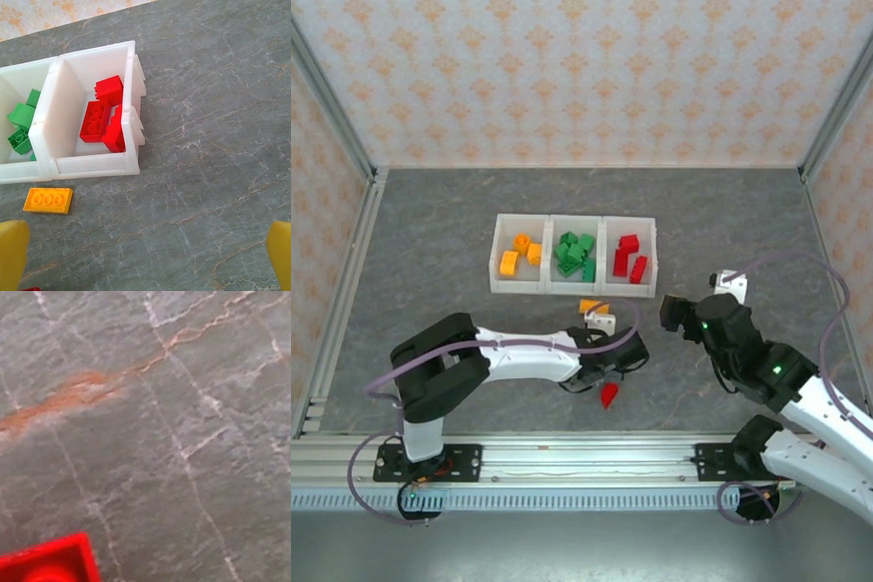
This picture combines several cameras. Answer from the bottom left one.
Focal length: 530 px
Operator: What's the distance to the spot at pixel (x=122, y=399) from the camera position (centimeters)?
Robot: 9.5cm
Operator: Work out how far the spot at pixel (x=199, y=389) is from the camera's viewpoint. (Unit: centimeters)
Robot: 9.7cm
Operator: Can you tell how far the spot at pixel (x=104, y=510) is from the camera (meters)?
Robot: 0.094m
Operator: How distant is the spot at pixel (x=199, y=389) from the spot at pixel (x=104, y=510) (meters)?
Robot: 0.028m
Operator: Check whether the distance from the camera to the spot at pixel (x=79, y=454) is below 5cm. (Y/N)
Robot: N
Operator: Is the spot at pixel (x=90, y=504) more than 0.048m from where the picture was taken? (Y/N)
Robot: Y
